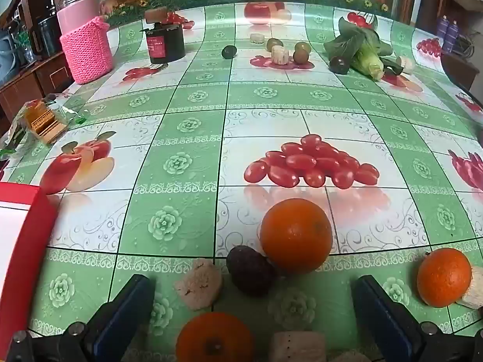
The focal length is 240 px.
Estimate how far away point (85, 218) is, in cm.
13.2
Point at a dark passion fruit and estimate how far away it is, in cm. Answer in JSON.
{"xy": [250, 269], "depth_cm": 10.2}
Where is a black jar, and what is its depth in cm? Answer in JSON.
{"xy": [165, 39], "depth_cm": 26.1}
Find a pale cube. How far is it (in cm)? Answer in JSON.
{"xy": [297, 361], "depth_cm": 6.9}
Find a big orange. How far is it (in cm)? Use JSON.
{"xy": [295, 234], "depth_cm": 9.6}
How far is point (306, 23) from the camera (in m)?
0.354
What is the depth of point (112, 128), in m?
0.190
